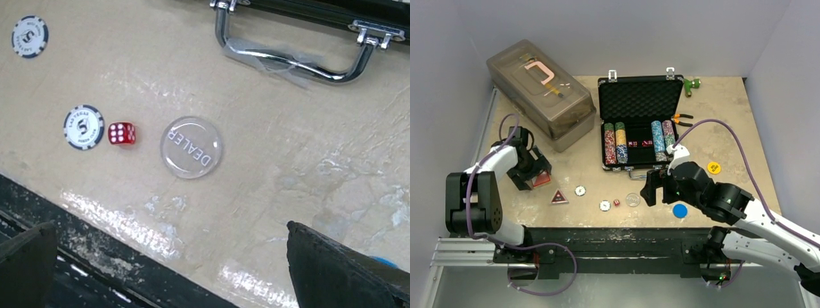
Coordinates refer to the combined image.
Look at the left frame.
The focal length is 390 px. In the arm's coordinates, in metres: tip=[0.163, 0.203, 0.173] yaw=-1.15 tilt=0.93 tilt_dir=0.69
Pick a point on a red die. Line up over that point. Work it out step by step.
Red die: pixel (121, 133)
Going straight down, the gripper lands at: (242, 215)
Error right in the image: about -0.093 m
Error up in the image: about 0.066 m
Image right, in the arm's axes = (cos(yaw), sin(yaw)) = (cos(-1.15), sin(-1.15)) = (0.408, -0.913)
Image up, in the arm's axes = (-sin(yaw), cos(yaw)) = (0.913, 0.408)
Move = error right * image right + error up * image up = -0.093 * (0.408, -0.913) + 0.066 * (0.913, 0.408) = (0.022, 0.112) m
New position = tip + move = (0.163, 0.203) + (0.022, 0.112) = (0.185, 0.315) m
Distance to move = sqrt(0.022^2 + 0.112^2) = 0.114 m
Already lined up (within 0.02 m)? 0.114 >= 0.02, so no
